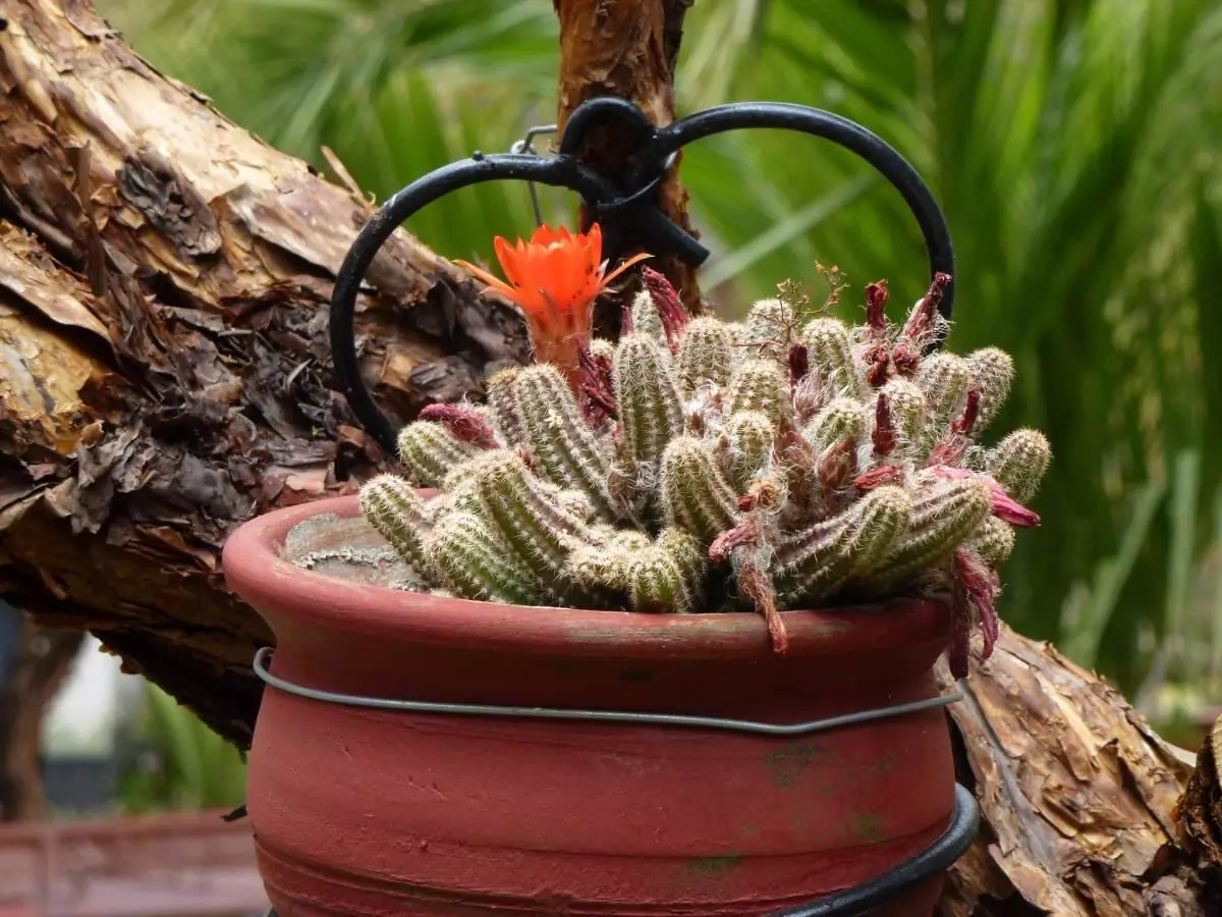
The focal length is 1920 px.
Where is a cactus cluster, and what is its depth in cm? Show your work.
Pixel: (722, 470)
Opposite edges: (360, 494), (1045, 450)
Size in pixels = √((1045 − 360)² + (494 − 450)²) = 686 px
Physical size ≈ 17.3 cm
Distance from the camera = focal length × physical size / size in pixels = 1920 × 17.3 / 686 = 48.4 cm
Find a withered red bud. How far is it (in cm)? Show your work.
Pixel: (666, 306)
Opposite edges: (650, 268), (677, 349)
Size in pixels = √((677 − 650)² + (349 − 268)²) = 85 px
Physical size ≈ 2.4 cm
Distance from the camera = focal length × physical size / size in pixels = 1920 × 2.4 / 85 = 54.2 cm
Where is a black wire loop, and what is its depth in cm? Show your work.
Pixel: (618, 204)
Opposite edges: (340, 268), (887, 146)
Size in pixels = √((887 − 340)² + (268 − 146)²) = 560 px
Physical size ≈ 16.6 cm
Distance from the camera = focal length × physical size / size in pixels = 1920 × 16.6 / 560 = 56.9 cm
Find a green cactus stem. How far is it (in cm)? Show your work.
Pixel: (562, 435)
Opposite edges: (524, 367), (610, 520)
Size in pixels = √((610 − 524)² + (520 − 367)²) = 176 px
Physical size ≈ 4.6 cm
Distance from the camera = focal length × physical size / size in pixels = 1920 × 4.6 / 176 = 50.2 cm
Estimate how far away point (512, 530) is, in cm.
47.5
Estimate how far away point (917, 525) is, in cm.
46.0
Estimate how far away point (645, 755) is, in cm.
45.4
